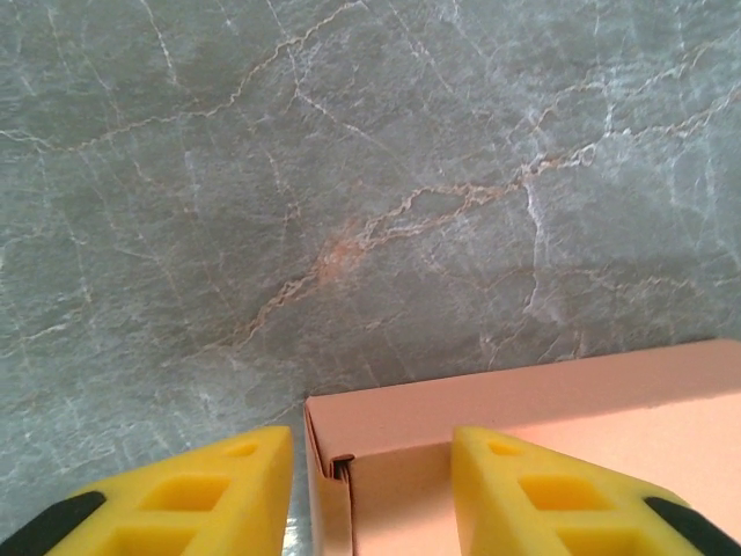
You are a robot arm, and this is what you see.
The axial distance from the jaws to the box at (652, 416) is 1.2 centimetres.
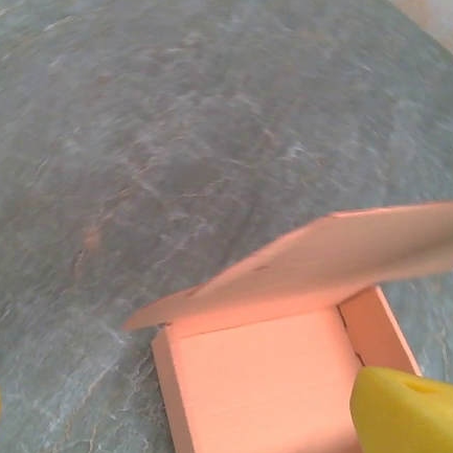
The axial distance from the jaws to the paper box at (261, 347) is 14.6 centimetres.
